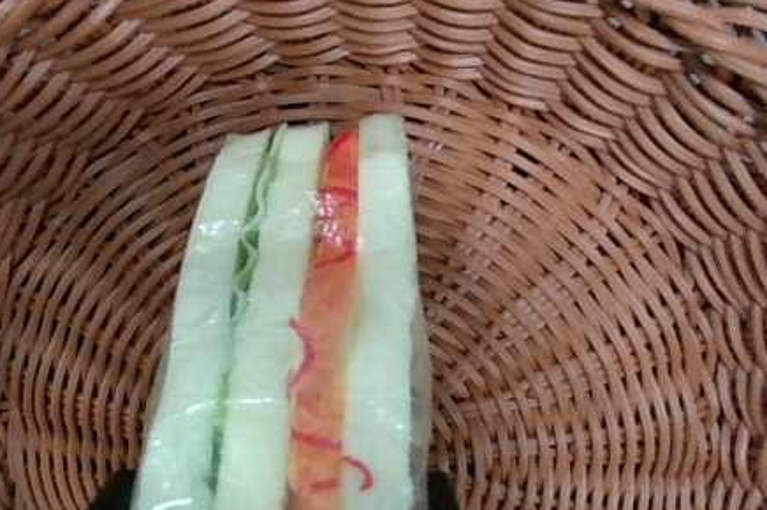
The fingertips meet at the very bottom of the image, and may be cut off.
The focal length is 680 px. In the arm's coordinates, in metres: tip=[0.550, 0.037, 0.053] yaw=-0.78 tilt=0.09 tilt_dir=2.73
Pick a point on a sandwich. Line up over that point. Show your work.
Sandwich: at (296, 377)
Where the gripper would land: (284, 498)
Offset right in the image ≈ 0.007 m
Offset up in the image ≈ 0.041 m
Image right, in the arm's axes = (cos(yaw), sin(yaw)) = (cos(-0.78), sin(-0.78)) = (0.711, -0.703)
Image up, in the arm's axes = (-sin(yaw), cos(yaw)) = (0.703, 0.711)
Move = offset right · image right + offset up · image up = 0.007 · (0.711, -0.703) + 0.041 · (0.703, 0.711) = (0.034, 0.024) m
New position = tip + move = (0.550, 0.037) + (0.034, 0.024) = (0.584, 0.061) m
Length of the move = √(0.034² + 0.024²) = 0.042 m
Lined up before moving (within 0.02 m)? 0.042 ≥ 0.02, so no
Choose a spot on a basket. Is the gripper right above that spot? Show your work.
Basket: at (614, 201)
Where the gripper would land: (284, 498)
Offset right in the image ≈ 0.085 m
Offset up in the image ≈ 0.067 m
Image right, in the arm's axes = (cos(yaw), sin(yaw)) = (cos(-0.78), sin(-0.78)) = (0.711, -0.703)
Image up, in the arm's axes = (-sin(yaw), cos(yaw)) = (0.703, 0.711)
Move = offset right · image right + offset up · image up = 0.085 · (0.711, -0.703) + 0.067 · (0.703, 0.711) = (0.108, -0.012) m
New position = tip + move = (0.550, 0.037) + (0.108, -0.012) = (0.658, 0.025) m
Length of the move = √(0.108² + (-0.012)²) = 0.109 m
Lined up (within 0.02 m)? 0.109 ≥ 0.02, so no
